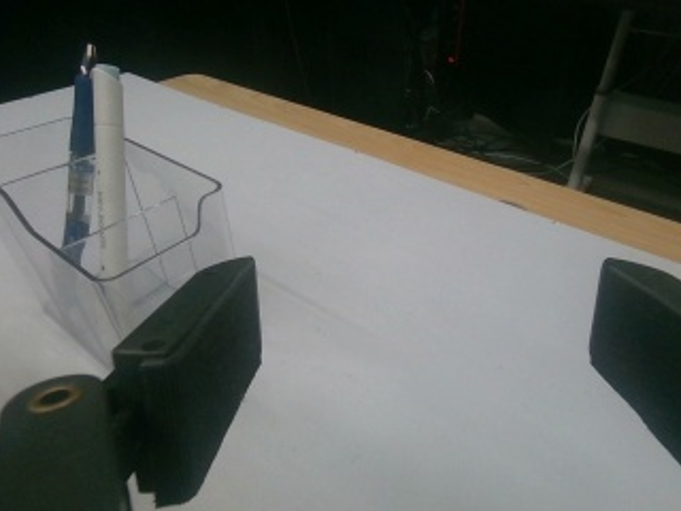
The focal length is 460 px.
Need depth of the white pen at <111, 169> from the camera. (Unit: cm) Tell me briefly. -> About 23.2 centimetres.
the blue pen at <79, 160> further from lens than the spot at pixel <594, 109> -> no
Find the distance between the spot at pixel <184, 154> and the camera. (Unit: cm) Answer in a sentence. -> Its depth is about 45.6 centimetres.
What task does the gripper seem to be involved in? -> It seems to be handling pens and a clear container, either putting pens in or taking them out.
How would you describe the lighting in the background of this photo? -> Very dark and dim
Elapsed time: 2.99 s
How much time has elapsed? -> The elapsed time is 2.99 s.
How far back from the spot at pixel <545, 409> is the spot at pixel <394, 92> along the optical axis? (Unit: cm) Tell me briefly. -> 144.5 centimetres.
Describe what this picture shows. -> An open black gripper is over a white-covered table with a wooden edge, near a clear plastic container holding a blue pen and a white pen or marker.
